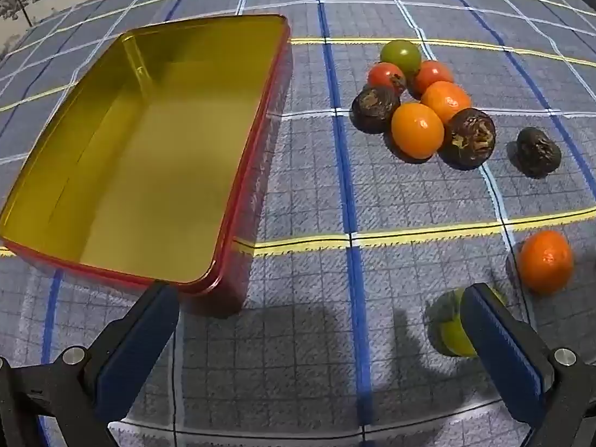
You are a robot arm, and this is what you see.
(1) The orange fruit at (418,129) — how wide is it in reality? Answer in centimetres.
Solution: Somewhere near 3.8 centimetres.
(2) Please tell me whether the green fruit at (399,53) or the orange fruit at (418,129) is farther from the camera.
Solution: It would be the green fruit.
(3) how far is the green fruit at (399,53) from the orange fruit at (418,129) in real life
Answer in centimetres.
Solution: Approximately 8.7 centimetres.
